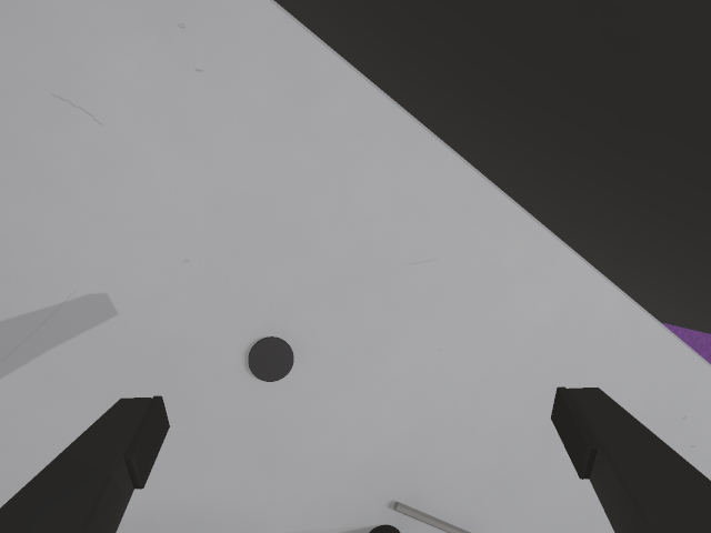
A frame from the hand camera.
- I'm wondering how far the coin at 270,359 is from the surface at 238,6. (in cm) No need to be exact.
- 14 cm
- I'm wondering how far the surface at 9,66 is from the surface at 256,198. (in cm) No need to be exact.
- 10 cm
- I'm wondering how far the surface at 197,335 is from the surface at 64,108. (in cm) No need to be exact.
- 10 cm
- I'm wondering how far the surface at 302,362 is from the surface at 391,391. (in cm) No need to be exact.
- 4 cm
